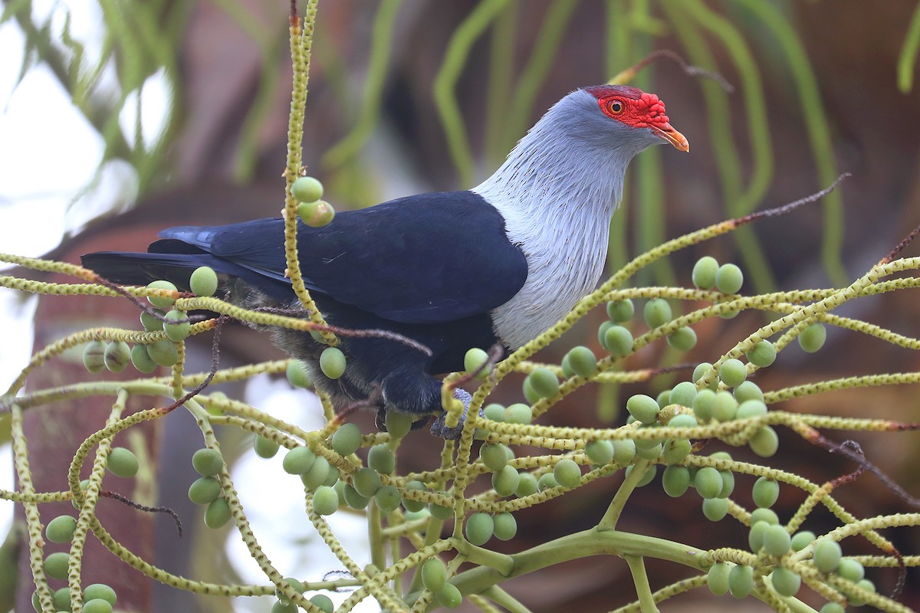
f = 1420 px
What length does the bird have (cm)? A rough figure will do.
It comes to about 22 cm.
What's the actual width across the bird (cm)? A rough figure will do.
It measures about 9 cm.
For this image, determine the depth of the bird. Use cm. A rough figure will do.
About 54 cm.
